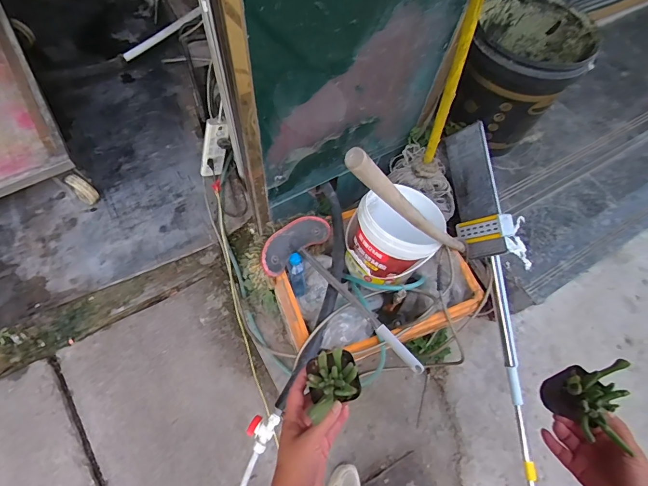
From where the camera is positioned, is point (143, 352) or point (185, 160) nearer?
point (143, 352)

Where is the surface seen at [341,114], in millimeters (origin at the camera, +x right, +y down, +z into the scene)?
(52, -386, 1123)

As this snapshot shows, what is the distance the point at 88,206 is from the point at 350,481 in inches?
52.93

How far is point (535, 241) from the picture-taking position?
1423 mm

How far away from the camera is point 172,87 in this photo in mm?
1783

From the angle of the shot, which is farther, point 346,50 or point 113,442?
point 113,442

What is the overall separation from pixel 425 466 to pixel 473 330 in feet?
1.74

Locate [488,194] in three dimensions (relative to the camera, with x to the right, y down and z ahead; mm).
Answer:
(558, -164, 1260)

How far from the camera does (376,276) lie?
1.16 meters

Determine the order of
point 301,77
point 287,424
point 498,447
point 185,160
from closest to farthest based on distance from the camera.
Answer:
1. point 287,424
2. point 301,77
3. point 498,447
4. point 185,160

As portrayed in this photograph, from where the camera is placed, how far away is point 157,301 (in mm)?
1321

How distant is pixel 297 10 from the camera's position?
71.6 cm

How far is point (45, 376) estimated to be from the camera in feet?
3.92

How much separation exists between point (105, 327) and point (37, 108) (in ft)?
2.91

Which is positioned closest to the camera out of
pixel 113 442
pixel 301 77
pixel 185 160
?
pixel 301 77

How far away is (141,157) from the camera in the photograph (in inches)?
61.70

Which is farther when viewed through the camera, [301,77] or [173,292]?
[173,292]

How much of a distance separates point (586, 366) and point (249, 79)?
1646 millimetres

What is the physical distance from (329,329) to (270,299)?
38.5cm

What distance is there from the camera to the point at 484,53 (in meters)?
1.12

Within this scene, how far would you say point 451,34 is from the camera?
1.04 metres

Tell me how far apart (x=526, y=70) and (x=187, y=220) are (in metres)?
1.24

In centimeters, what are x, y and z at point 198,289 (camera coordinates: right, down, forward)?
(-45.6, 16.8, 135.7)
